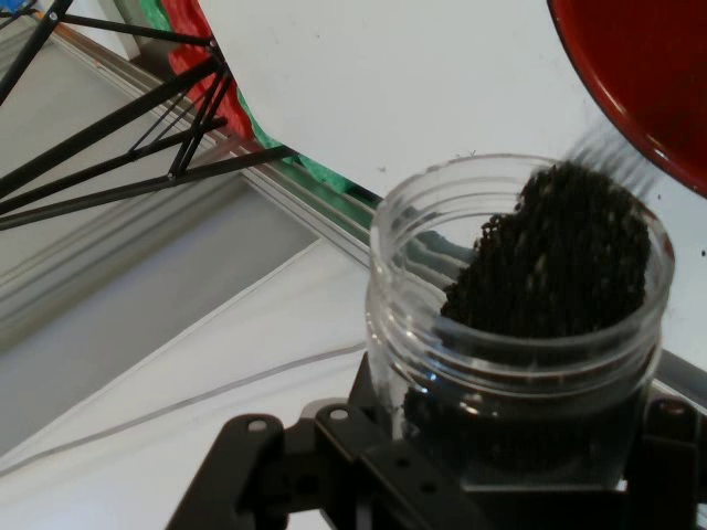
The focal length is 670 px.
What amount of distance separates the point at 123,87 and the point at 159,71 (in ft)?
0.41

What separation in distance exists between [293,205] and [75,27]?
1033 mm

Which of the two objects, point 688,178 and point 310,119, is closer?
point 688,178

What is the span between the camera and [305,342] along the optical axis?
842 mm

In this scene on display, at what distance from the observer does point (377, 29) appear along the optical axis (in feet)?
1.52

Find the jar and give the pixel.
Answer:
[519,320]

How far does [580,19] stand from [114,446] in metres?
0.74

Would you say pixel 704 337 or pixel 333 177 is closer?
pixel 704 337

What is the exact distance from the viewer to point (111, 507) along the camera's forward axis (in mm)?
742

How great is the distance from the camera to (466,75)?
1.341 ft

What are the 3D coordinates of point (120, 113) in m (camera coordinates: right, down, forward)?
(-0.304, -0.201, 0.882)

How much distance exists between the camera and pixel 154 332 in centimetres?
94.4

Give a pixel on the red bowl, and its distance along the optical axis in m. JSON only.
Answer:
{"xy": [645, 78], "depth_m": 0.236}

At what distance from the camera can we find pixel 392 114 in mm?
520

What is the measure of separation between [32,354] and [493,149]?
80.7 cm

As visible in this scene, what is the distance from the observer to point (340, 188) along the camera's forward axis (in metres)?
0.91

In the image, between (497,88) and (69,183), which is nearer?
(497,88)

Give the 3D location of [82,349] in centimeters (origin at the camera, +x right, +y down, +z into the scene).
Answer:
(-38.6, 11.9, 95.8)

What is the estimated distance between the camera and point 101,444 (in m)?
0.82
